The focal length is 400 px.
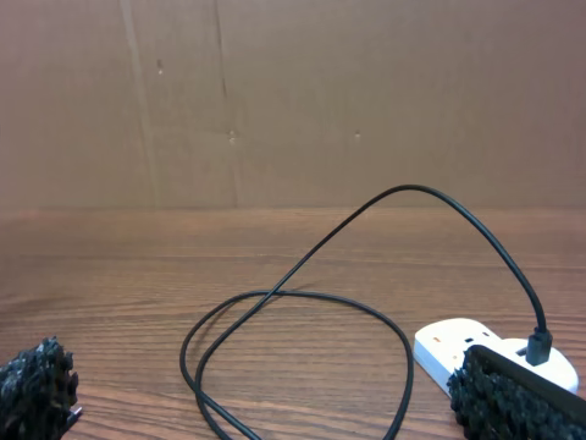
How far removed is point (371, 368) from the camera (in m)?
0.331

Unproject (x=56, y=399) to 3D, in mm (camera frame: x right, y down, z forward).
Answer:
(-52, 39, 84)

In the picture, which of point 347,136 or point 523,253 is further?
point 347,136

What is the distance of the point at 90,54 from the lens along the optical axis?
575 millimetres

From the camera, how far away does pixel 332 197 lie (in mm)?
625

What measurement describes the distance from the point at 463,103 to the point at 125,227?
524 mm

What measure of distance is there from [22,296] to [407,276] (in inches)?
17.56

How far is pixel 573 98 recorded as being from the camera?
1.742ft

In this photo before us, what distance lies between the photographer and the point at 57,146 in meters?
0.646

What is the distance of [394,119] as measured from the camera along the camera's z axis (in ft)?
1.858

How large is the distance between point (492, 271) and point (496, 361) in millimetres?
405

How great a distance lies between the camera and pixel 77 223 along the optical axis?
24.81 inches

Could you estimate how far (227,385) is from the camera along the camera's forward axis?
32.0 centimetres

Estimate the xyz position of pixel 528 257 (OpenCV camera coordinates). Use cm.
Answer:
(27.0, 4.3, 47.0)

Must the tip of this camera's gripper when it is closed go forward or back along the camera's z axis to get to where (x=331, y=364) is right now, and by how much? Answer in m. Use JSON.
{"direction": "forward", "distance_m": 0.241}

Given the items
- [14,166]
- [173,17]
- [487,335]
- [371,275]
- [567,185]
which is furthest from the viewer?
[14,166]

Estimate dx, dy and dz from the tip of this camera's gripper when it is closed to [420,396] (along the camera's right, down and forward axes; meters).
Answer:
(0.101, 0.098, 0.208)

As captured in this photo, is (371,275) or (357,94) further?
(357,94)

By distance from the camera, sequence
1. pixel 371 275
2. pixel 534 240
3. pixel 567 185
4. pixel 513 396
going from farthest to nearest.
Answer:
pixel 567 185
pixel 534 240
pixel 371 275
pixel 513 396

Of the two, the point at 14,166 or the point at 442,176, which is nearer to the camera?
the point at 442,176

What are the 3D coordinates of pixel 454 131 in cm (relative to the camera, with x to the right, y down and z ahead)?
(22.4, -12.3, 56.4)

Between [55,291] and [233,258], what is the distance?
0.216 m

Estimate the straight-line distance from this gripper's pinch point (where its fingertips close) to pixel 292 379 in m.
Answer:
0.248

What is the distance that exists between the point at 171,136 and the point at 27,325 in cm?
33.8

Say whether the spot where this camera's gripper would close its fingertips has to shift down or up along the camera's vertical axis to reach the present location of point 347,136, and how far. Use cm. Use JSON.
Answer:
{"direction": "up", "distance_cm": 15.7}

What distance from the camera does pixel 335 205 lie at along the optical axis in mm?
631

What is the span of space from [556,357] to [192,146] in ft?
1.724
